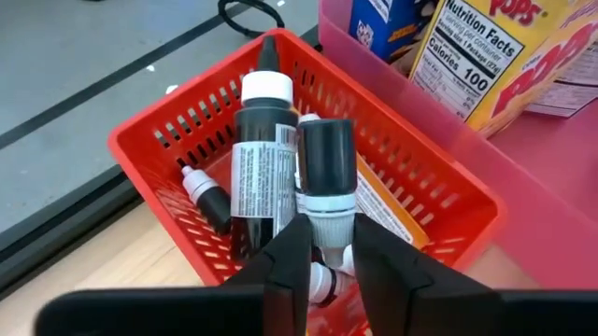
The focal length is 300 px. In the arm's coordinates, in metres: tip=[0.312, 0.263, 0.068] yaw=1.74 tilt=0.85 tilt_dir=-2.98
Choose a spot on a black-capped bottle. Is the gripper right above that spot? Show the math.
Black-capped bottle: pixel (326, 177)
Spot straight below the gripper: (329, 223)
Offset right in the image ≈ -0.003 m
Offset up in the image ≈ 0.008 m
Image right, in the arm's axes = (cos(yaw), sin(yaw)) = (cos(1.74), sin(1.74)) = (-0.168, 0.986)
Image up, in the arm's axes = (-sin(yaw), cos(yaw)) = (-0.986, -0.168)
Move = offset right × image right + offset up × image up = -0.003 × (-0.168, 0.986) + 0.008 × (-0.986, -0.168) = (-0.007, -0.004) m
New position = tip + move = (0.312, 0.263) + (-0.007, -0.004) = (0.305, 0.259) m
Distance to move = √((-0.007)² + (-0.004)²) = 0.008 m
Lined up (within 0.02 m)? 0.008 < 0.02, so yes
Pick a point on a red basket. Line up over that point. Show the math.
Red basket: pixel (187, 140)
Spot straight below the gripper: (329, 223)
Offset right in the image ≈ -0.076 m
Offset up in the image ≈ 0.063 m
Image right, in the arm's axes = (cos(yaw), sin(yaw)) = (cos(1.74), sin(1.74)) = (-0.168, 0.986)
Image up, in the arm's axes = (-sin(yaw), cos(yaw)) = (-0.986, -0.168)
Move = offset right × image right + offset up × image up = -0.076 × (-0.168, 0.986) + 0.063 × (-0.986, -0.168) = (-0.049, -0.086) m
New position = tip + move = (0.312, 0.263) + (-0.049, -0.086) = (0.263, 0.177) m
Distance to move = √((-0.049)² + (-0.086)²) = 0.099 m
Lined up before the move (within 0.02 m)? 0.099 ≥ 0.02, so no
